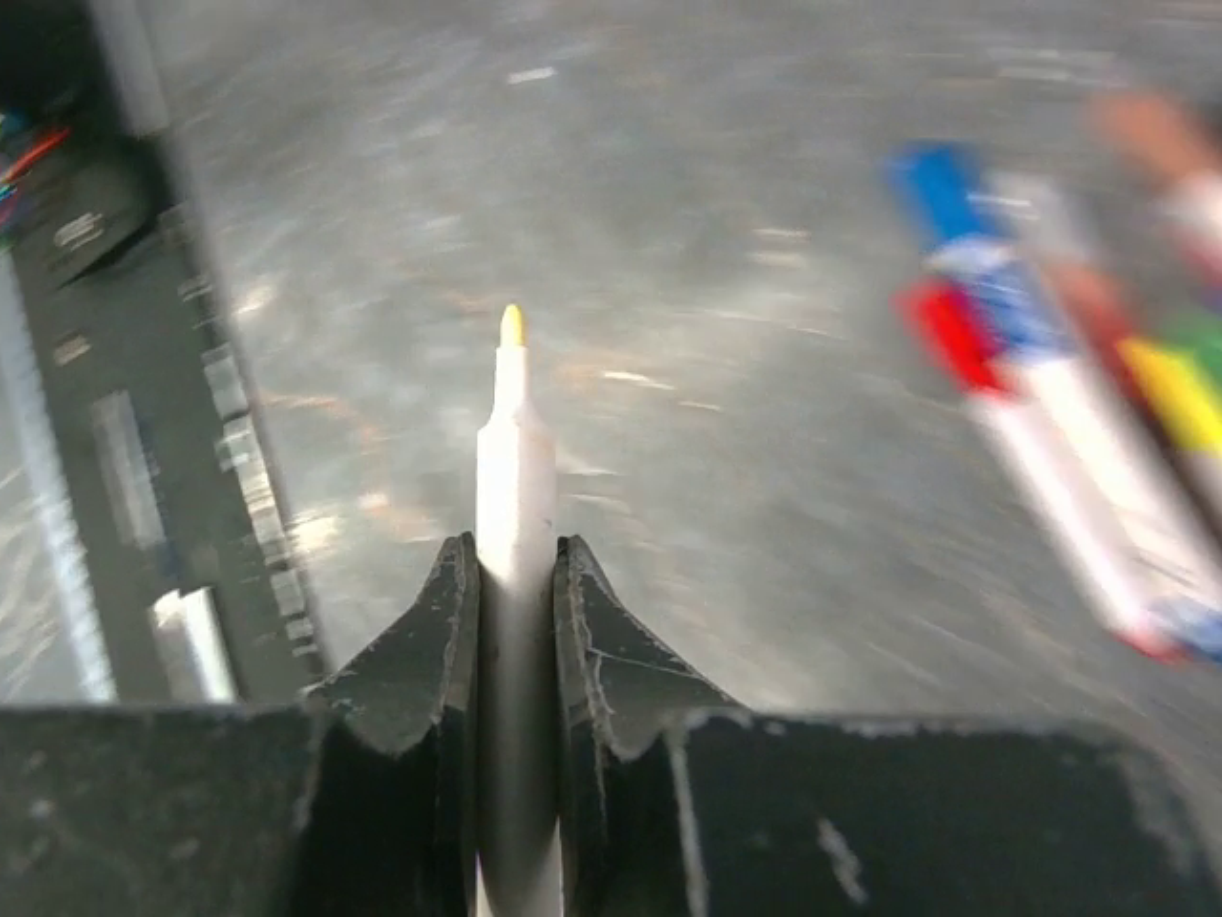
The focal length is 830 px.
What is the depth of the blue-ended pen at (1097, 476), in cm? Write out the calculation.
Physical size ~ 15.0 cm
Endpoints: (896, 157), (1212, 657)
Apparent size = sqrt((1212 - 896)**2 + (657 - 157)**2) = 591 px
Depth = focal length * physical size / apparent size = 830 * 15.0 / 591 = 21.1 cm
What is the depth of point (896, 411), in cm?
23.1
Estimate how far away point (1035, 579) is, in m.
0.215
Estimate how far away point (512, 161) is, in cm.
28.6
